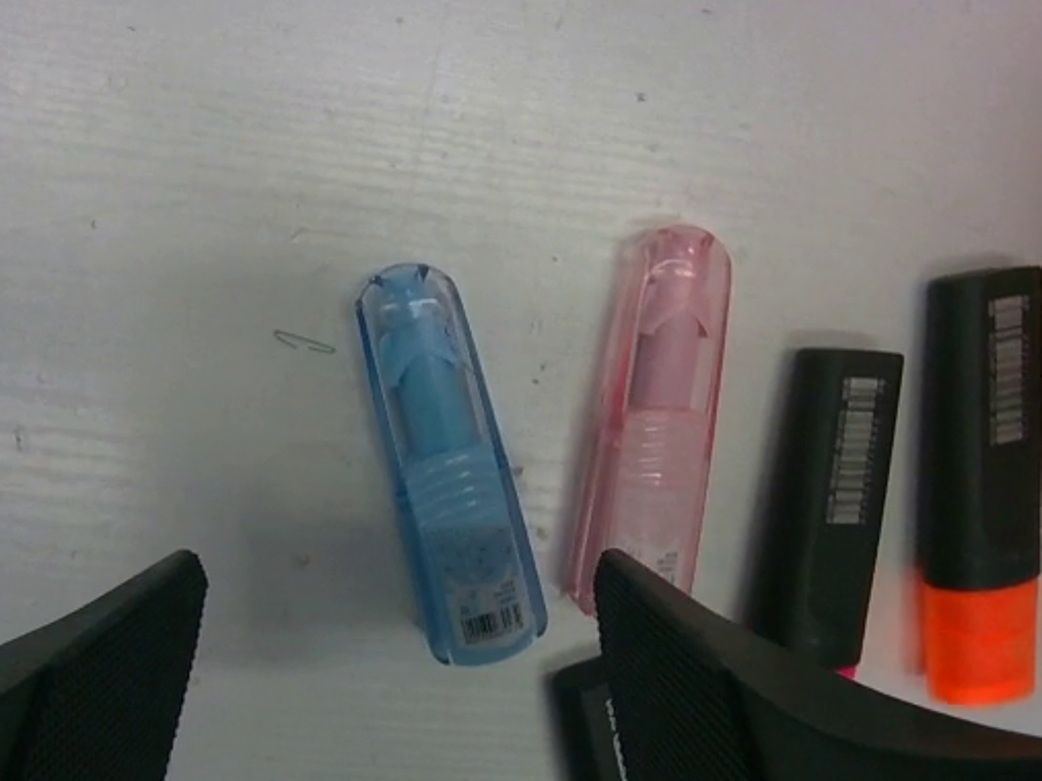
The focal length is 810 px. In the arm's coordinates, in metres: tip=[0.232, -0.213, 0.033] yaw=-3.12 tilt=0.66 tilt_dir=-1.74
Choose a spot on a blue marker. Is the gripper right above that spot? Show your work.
Blue marker: at (452, 485)
Spot straight below the gripper: (374, 565)
Gap right in the image ~ 0.014 m
Gap up in the image ~ 0.020 m
Image right, in the arm's axes = (cos(yaw), sin(yaw)) = (cos(-3.12), sin(-3.12)) = (-1.000, -0.022)
Image up, in the arm's axes = (-sin(yaw), cos(yaw)) = (0.022, -1.000)
Move = gap right * image right + gap up * image up = 0.014 * (-1.000, -0.022) + 0.020 * (0.022, -1.000) = (-0.014, -0.020) m
New position = tip + move = (0.232, -0.213) + (-0.014, -0.020) = (0.218, -0.233) m
Length of the move = sqrt((-0.014)**2 + (-0.020)**2) = 0.024 m
Lined up (within 0.02 m)? 0.024 >= 0.02, so no
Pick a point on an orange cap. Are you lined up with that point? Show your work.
Orange cap: at (981, 643)
Spot straight below the gripper: (374, 565)
Gap right in the image ~ 0.146 m
Gap up in the image ~ -0.022 m
Image right, in the arm's axes = (cos(yaw), sin(yaw)) = (cos(-3.12), sin(-3.12)) = (-1.000, -0.022)
Image up, in the arm's axes = (-sin(yaw), cos(yaw)) = (0.022, -1.000)
Move = gap right * image right + gap up * image up = 0.146 * (-1.000, -0.022) + (-0.022) * (0.022, -1.000) = (-0.146, 0.019) m
New position = tip + move = (0.232, -0.213) + (-0.146, 0.019) = (0.086, -0.194) m
Length of the move = sqrt((-0.146)**2 + 0.019**2) = 0.147 m
Lined up (within 0.02 m)? 0.147 >= 0.02, so no
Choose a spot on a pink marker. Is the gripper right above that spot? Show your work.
Pink marker: at (651, 421)
Spot straight below the gripper: (374, 565)
Gap right in the image ~ 0.057 m
Gap up in the image ~ 0.033 m
Image right, in the arm's axes = (cos(yaw), sin(yaw)) = (cos(-3.12), sin(-3.12)) = (-1.000, -0.022)
Image up, in the arm's axes = (-sin(yaw), cos(yaw)) = (0.022, -1.000)
Move = gap right * image right + gap up * image up = 0.057 * (-1.000, -0.022) + 0.033 * (0.022, -1.000) = (-0.056, -0.034) m
New position = tip + move = (0.232, -0.213) + (-0.056, -0.034) = (0.176, -0.247) m
Length of the move = sqrt((-0.056)**2 + (-0.034)**2) = 0.066 m
Lined up (within 0.02 m)? 0.066 >= 0.02, so no
